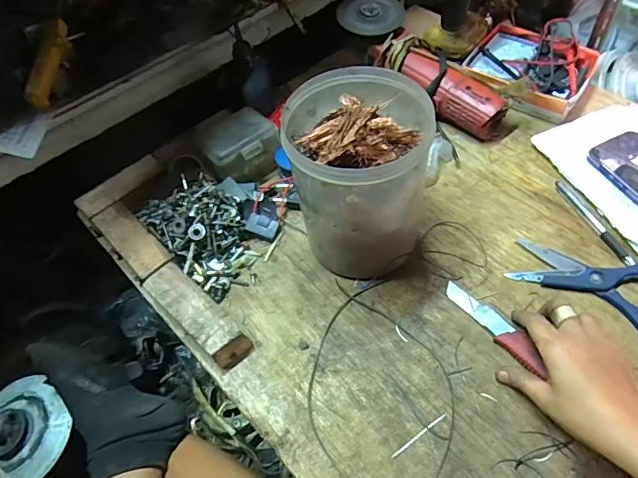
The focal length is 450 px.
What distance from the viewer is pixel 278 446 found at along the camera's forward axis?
416mm

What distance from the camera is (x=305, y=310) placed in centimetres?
48.9

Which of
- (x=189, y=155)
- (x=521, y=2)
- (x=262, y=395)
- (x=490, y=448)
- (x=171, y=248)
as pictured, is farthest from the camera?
(x=521, y=2)

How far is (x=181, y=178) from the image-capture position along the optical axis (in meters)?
0.552

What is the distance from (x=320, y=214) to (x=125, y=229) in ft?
0.819

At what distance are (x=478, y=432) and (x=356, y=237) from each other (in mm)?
211

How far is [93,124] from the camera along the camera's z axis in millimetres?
600

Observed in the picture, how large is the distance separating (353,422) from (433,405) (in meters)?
0.077

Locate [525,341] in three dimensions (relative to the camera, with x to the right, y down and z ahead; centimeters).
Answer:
(20.1, 10.0, 42.3)

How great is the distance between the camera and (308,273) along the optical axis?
1.691 ft

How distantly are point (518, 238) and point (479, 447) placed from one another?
0.776ft

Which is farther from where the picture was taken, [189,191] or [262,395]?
[189,191]

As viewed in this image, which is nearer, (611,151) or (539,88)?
(611,151)

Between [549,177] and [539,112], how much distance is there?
0.354 feet

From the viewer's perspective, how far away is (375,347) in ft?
1.502

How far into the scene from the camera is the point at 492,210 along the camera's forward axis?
53.2 centimetres

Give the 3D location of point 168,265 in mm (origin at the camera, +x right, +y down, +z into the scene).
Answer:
(-162, 29, 502)

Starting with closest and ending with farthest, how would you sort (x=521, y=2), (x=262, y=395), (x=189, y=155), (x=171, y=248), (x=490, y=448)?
(x=490, y=448), (x=262, y=395), (x=171, y=248), (x=189, y=155), (x=521, y=2)

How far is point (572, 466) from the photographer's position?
0.374 meters

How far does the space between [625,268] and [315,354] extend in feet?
1.110

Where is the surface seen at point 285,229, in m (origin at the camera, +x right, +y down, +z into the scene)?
(-0.040, -0.012, 0.555)

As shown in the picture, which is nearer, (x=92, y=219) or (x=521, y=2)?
(x=92, y=219)

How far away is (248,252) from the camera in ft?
1.765
